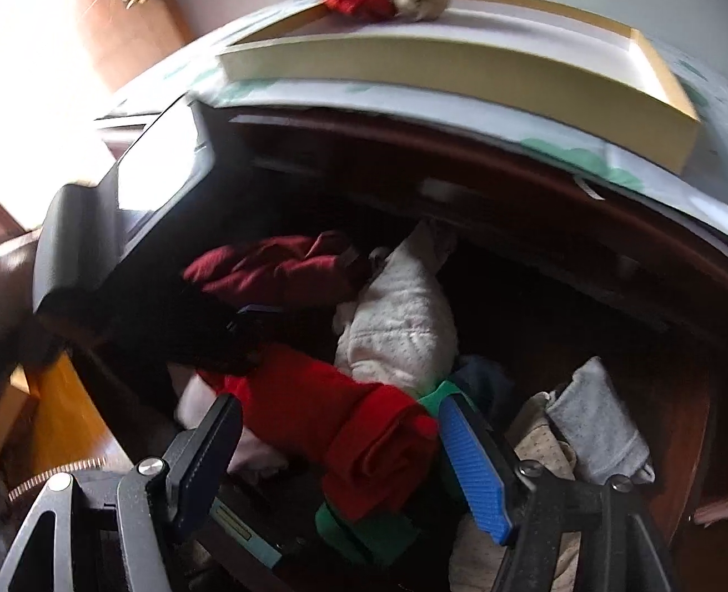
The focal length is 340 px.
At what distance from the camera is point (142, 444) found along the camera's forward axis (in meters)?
0.156

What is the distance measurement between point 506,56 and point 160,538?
0.623 ft

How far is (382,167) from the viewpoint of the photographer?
0.150m

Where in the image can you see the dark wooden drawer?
(612, 281)

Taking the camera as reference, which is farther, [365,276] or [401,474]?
[365,276]

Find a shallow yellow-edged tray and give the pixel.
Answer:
(501, 75)

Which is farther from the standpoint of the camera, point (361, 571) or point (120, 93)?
point (120, 93)

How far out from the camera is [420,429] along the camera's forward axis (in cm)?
15.0

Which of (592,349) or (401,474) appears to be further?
(592,349)

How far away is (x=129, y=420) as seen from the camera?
0.539ft

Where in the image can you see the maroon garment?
[279,264]

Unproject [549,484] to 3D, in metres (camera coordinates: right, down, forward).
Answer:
(0.050, 0.048, 0.070)

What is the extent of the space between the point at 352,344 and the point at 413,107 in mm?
144

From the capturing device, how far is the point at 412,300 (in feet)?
0.713

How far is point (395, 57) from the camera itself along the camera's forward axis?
134 millimetres

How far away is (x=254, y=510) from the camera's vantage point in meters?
0.150

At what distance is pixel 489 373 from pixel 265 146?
18.6 centimetres

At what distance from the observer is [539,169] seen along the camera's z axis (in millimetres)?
107

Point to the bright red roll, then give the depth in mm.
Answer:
(367, 436), 146 mm

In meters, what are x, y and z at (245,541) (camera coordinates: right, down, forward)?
(-0.051, 0.108, 0.116)
